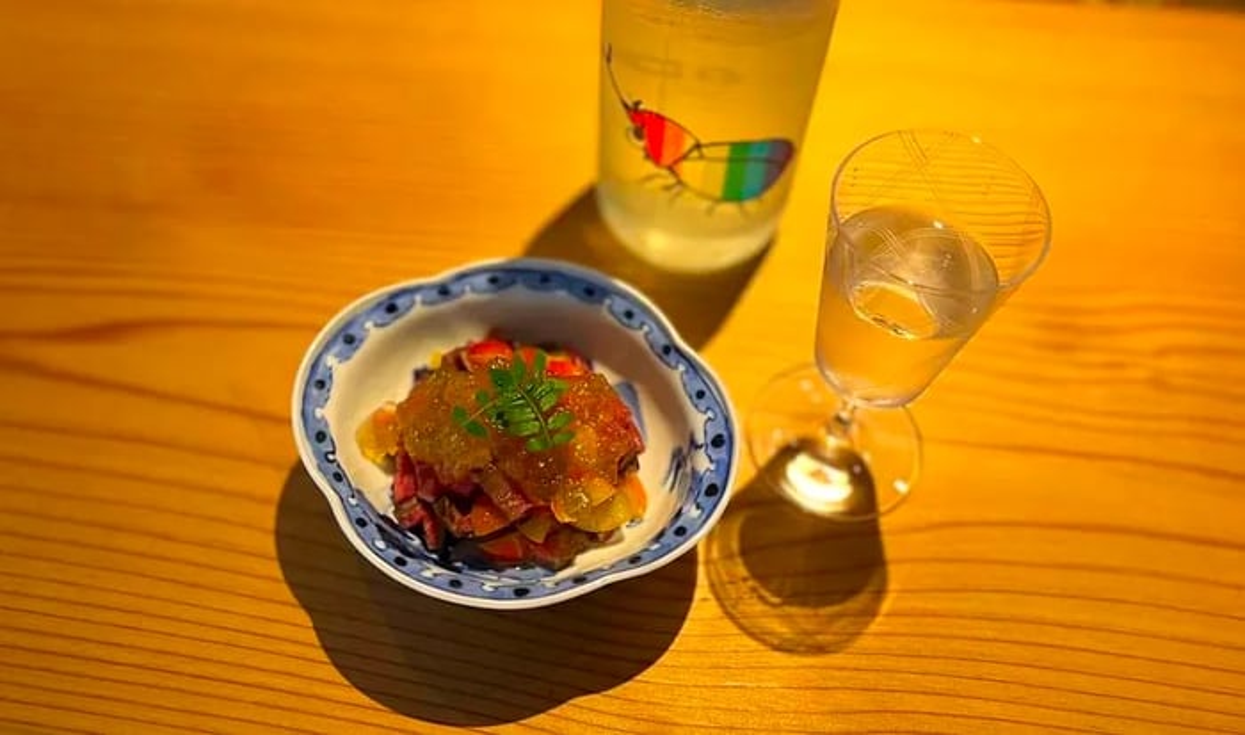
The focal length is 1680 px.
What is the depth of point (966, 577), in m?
0.50
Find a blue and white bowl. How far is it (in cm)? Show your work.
Pixel: (523, 315)
Opposite edges: (296, 390), (737, 444)
Size in pixels = √((737 − 296)² + (444 − 390)²) = 444 px
True size ≈ 13.5 cm
Distance = focal length × true size / size in pixels = 1680 × 13.5 / 444 = 51.1 cm
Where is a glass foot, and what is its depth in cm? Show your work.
Pixel: (831, 449)
Opposite edges: (751, 410), (911, 488)
Size in pixels = √((911 − 751)² + (488 − 410)²) = 178 px
True size ≈ 5.7 cm
Distance = focal length × true size / size in pixels = 1680 × 5.7 / 178 = 53.8 cm
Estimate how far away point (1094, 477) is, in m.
0.53
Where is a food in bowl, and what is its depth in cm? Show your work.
Pixel: (509, 456)
Opposite edges: (356, 435), (637, 474)
Size in pixels = √((637 − 356)² + (474 − 435)²) = 284 px
True size ≈ 8.0 cm
Distance = focal length × true size / size in pixels = 1680 × 8.0 / 284 = 47.3 cm
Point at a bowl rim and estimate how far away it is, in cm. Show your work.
Pixel: (507, 602)
Opposite edges: (290, 406), (738, 467)
Size in pixels = √((738 − 290)² + (467 − 406)²) = 452 px
True size ≈ 13.1 cm
Distance = focal length × true size / size in pixels = 1680 × 13.1 / 452 = 48.7 cm
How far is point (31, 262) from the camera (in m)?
0.56
